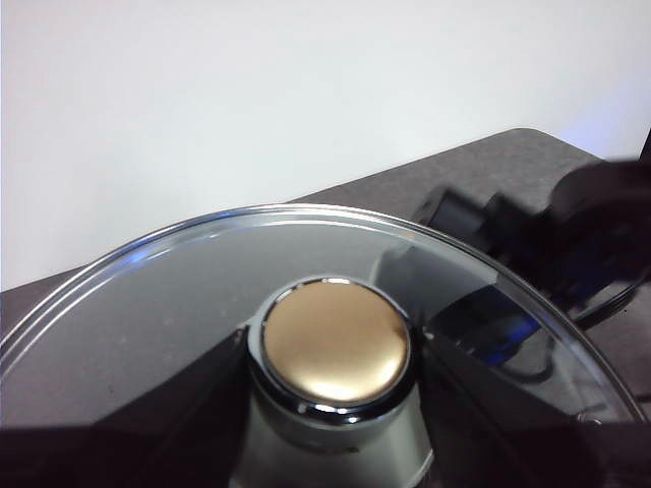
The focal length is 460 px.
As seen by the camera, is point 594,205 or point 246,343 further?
point 594,205

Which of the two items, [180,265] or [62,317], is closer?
[62,317]

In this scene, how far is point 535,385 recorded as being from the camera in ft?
0.611

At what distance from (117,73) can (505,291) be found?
65.4cm

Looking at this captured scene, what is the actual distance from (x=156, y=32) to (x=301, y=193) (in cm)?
40.4

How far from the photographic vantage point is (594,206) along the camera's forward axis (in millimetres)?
268

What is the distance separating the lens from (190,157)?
2.594ft

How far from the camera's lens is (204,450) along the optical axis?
0.089m

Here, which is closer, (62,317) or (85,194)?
(62,317)

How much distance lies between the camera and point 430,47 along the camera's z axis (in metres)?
0.926

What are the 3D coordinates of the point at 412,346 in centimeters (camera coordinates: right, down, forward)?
(2.0, 2.6, 11.7)

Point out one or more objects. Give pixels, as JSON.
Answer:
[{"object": "glass lid", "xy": [153, 305]}]

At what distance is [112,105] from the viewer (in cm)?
68.4

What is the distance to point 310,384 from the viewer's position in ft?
0.343

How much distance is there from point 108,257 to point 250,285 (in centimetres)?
5.9

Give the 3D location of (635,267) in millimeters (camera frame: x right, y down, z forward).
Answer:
(182, 14, 279)

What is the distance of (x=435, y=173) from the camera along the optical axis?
3.374ft

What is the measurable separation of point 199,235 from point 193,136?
617 millimetres
